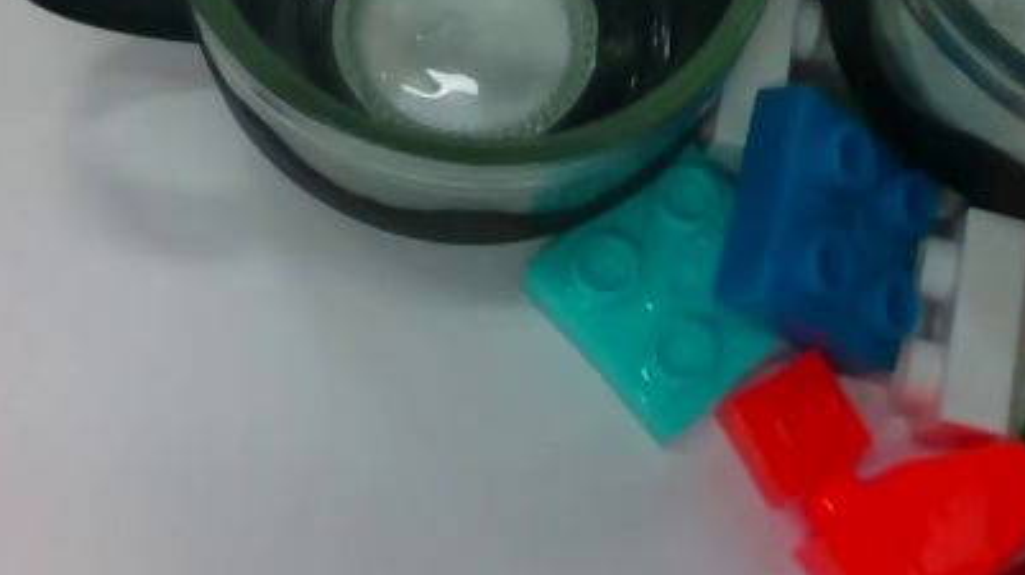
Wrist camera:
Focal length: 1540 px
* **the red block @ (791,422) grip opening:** 16 mm
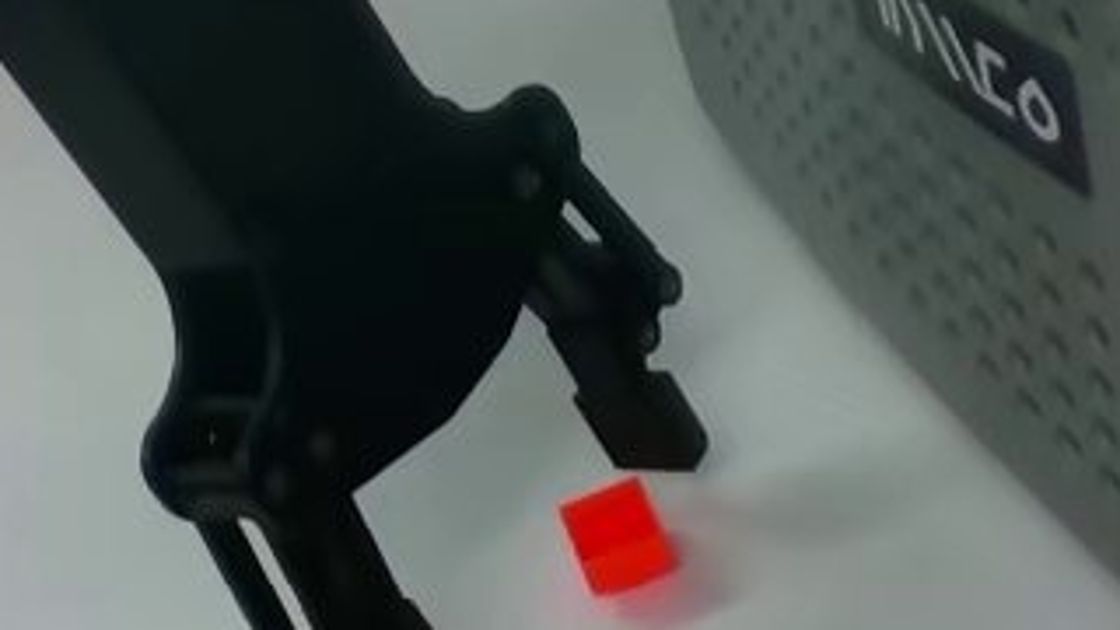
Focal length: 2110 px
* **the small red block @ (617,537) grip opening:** 15 mm
